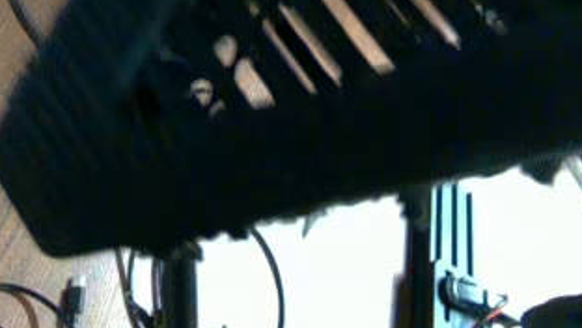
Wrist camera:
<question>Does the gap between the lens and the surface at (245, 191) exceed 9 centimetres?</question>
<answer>no</answer>
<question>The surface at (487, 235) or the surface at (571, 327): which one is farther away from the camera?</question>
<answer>Between the surface at (487, 235) and the surface at (571, 327), the object deeper in the scene is the surface at (487, 235).</answer>
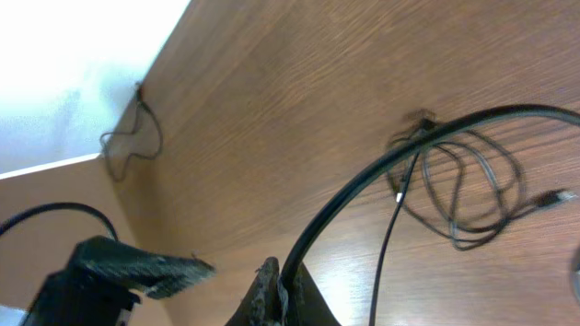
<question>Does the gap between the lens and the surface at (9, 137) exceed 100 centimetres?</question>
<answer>no</answer>
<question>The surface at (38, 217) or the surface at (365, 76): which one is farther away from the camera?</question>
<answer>Between the surface at (38, 217) and the surface at (365, 76), the object deeper in the scene is the surface at (38, 217).</answer>
